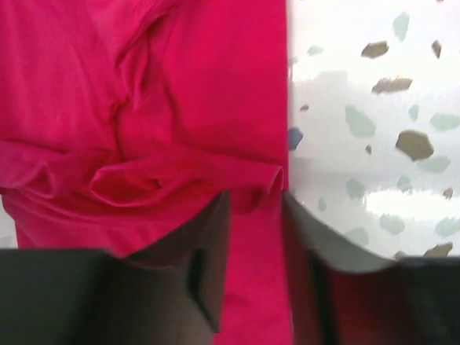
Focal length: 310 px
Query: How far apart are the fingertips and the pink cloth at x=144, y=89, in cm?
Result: 9.2 centimetres
